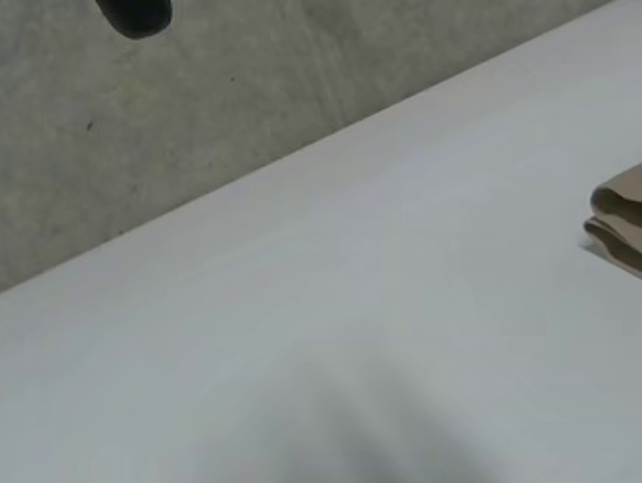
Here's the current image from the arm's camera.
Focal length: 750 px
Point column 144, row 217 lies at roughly 72.0 cm from the camera.
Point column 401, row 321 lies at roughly 50.0 cm from the camera.
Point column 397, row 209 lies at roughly 60.5 cm from the camera.
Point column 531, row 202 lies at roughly 55.2 cm from the camera.
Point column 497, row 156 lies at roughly 61.9 cm from the camera.
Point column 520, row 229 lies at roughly 53.0 cm from the camera.
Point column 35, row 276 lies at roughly 70.5 cm from the camera.
